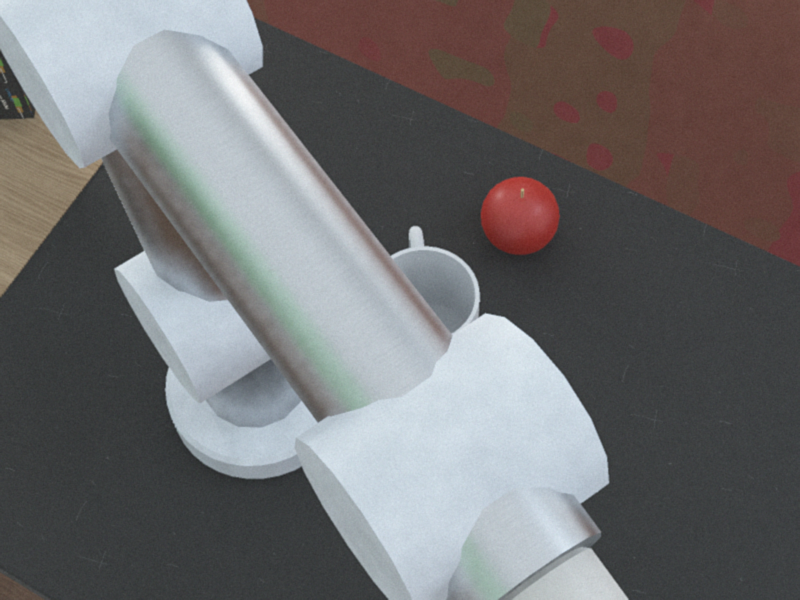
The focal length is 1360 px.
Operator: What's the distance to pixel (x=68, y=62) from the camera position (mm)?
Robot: 690 millimetres
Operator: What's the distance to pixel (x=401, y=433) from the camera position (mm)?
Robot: 624 millimetres
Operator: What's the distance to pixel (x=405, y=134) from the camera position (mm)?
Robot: 1191 millimetres
